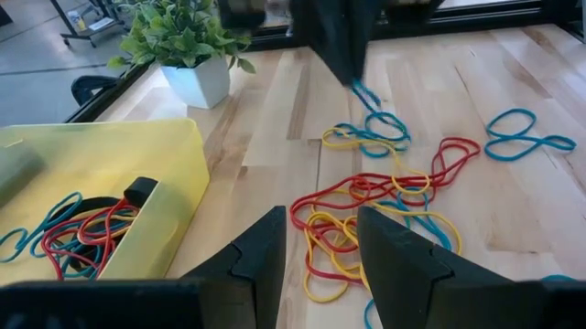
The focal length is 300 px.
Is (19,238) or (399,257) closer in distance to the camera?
(399,257)

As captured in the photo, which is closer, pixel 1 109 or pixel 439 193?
pixel 439 193

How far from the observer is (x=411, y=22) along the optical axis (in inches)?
10.67

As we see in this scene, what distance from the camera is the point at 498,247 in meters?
0.218

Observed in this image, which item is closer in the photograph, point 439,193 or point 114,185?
point 439,193

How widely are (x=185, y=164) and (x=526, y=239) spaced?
0.917 ft

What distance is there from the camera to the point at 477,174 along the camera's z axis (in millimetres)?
272

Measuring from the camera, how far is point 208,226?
0.273m

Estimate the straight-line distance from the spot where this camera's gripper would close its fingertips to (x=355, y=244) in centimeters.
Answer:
13.2

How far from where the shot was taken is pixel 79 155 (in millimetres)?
345

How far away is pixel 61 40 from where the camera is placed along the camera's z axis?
3658 millimetres

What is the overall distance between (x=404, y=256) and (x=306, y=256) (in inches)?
6.86

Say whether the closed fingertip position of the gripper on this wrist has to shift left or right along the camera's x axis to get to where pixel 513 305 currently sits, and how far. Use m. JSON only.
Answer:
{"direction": "right", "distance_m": 0.020}

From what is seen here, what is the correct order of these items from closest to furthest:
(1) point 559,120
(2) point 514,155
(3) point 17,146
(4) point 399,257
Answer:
(4) point 399,257, (2) point 514,155, (1) point 559,120, (3) point 17,146

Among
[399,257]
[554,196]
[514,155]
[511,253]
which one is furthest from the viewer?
[514,155]

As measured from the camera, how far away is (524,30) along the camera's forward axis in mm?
466

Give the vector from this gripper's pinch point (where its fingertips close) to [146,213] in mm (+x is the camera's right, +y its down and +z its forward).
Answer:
(-116, 14, 101)

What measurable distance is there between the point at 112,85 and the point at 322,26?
0.433 m

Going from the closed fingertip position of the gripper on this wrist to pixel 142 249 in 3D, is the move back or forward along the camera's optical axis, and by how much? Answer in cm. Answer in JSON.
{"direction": "forward", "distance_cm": 10.0}

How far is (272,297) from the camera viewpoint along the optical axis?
0.258 feet

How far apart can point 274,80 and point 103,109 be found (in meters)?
0.279

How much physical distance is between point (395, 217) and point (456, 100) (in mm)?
201

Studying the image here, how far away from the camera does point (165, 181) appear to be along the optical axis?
0.233 metres

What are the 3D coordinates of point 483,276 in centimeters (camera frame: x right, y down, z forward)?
(3.8, 2.2, 5.9)

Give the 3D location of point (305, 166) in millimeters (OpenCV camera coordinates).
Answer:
(10, 0, 312)

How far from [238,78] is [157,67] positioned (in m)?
0.202

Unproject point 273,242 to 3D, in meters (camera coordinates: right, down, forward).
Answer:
(-0.006, 0.020, 0.077)
